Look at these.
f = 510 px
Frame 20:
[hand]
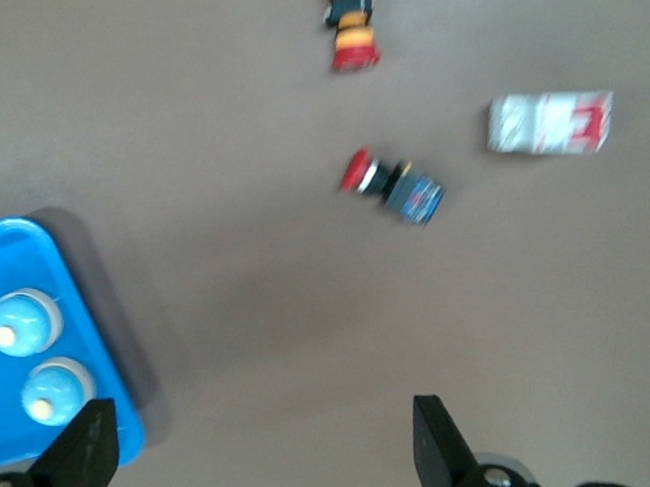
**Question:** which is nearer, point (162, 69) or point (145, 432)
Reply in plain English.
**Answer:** It looks like point (162, 69) is nearer.

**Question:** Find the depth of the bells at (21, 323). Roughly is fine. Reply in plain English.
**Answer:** I'd say 45 centimetres.

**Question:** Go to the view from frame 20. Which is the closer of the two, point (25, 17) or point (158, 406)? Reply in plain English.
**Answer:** Point (25, 17), by the look of it.

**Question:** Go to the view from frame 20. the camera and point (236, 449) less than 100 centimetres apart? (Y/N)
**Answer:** Y

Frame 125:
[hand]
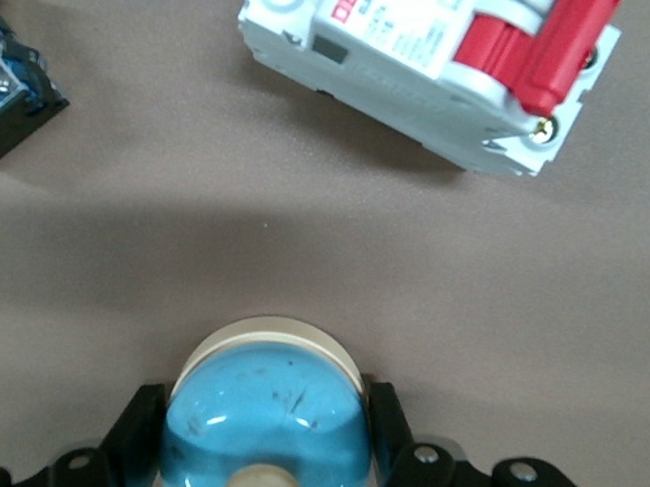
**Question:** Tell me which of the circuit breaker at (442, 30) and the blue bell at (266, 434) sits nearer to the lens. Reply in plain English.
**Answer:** The nearer one is the circuit breaker.

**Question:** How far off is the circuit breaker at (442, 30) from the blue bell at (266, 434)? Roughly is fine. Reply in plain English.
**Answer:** roughly 10 centimetres

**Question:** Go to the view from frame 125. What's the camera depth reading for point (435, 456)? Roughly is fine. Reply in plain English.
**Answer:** Maybe 11 centimetres.

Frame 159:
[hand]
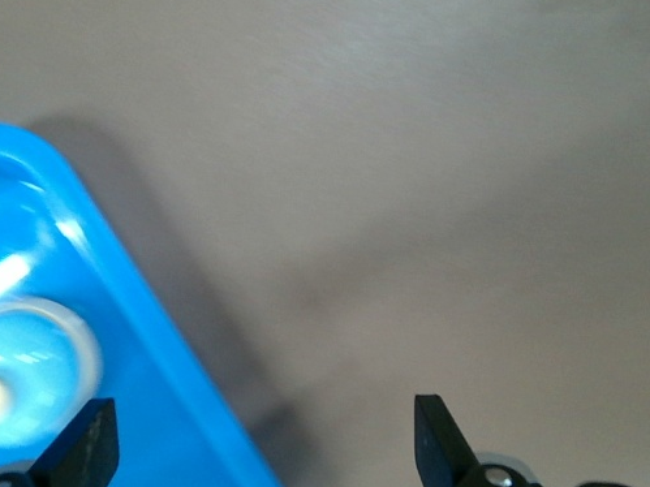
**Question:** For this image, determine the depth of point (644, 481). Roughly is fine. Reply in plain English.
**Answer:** Around 28 centimetres.

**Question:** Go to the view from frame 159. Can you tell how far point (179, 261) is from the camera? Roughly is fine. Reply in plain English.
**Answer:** Depth: 24 centimetres.

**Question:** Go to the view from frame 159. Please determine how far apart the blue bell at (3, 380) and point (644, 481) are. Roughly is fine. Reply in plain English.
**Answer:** 32 centimetres or so.

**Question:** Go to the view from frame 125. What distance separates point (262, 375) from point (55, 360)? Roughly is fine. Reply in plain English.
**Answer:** About 7 centimetres.

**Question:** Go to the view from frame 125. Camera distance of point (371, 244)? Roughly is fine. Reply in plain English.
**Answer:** 15 centimetres, roughly.

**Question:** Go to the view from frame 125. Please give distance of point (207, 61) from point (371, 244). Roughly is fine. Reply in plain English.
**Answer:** The distance is about 7 centimetres.

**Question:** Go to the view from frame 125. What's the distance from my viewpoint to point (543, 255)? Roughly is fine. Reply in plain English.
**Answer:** Point (543, 255) sits about 16 centimetres away.

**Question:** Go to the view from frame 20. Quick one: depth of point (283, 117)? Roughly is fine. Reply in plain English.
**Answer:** About 43 centimetres.

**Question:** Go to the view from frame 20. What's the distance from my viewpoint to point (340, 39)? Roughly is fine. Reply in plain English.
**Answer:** Estimated at 39 centimetres.

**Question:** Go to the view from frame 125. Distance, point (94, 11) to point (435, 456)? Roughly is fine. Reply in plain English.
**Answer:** About 15 centimetres.

